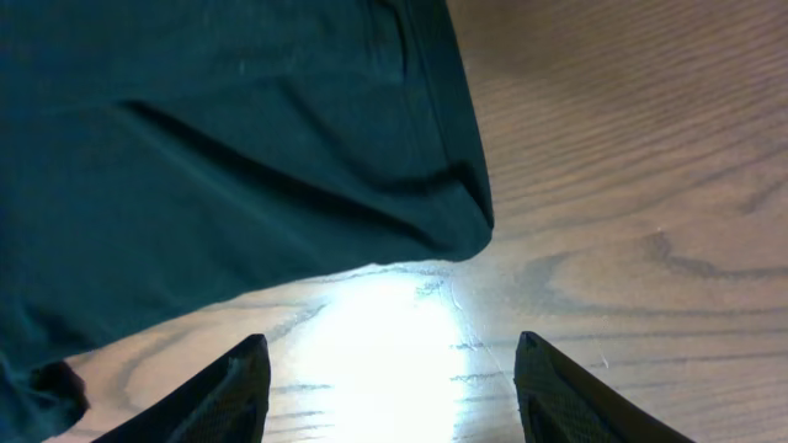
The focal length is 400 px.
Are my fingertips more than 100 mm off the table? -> yes
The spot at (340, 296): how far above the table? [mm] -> 0 mm
